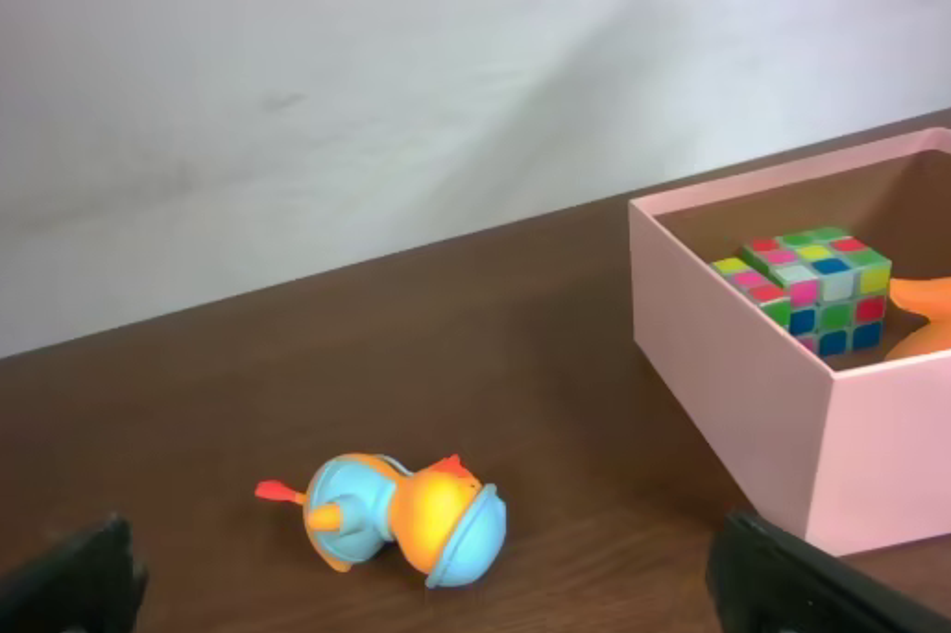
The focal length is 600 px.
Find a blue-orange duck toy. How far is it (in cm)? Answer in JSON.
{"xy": [373, 504], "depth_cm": 27.7}
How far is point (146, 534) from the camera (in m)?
0.355
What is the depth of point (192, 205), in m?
0.575
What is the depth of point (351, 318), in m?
0.528
